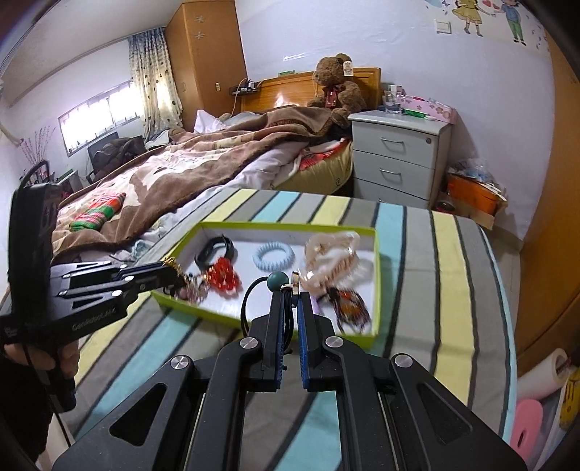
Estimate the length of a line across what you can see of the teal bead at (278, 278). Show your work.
Actual span ~ 1.3 cm
Opposite edges: (267, 287), (285, 274)
Span in pixels = sqrt((285 - 267)**2 + (287 - 274)**2) = 22 px
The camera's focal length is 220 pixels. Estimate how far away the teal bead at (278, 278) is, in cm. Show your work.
Depth = focal length * actual span / span in pixels = 220 * 1.3 / 22 = 13.0 cm
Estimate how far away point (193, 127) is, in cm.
204.1
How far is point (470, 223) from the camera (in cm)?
30.7
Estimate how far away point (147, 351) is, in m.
0.208
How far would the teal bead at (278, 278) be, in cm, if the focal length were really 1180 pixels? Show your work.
Depth = focal length * actual span / span in pixels = 1180 * 1.3 / 22 = 69.7 cm
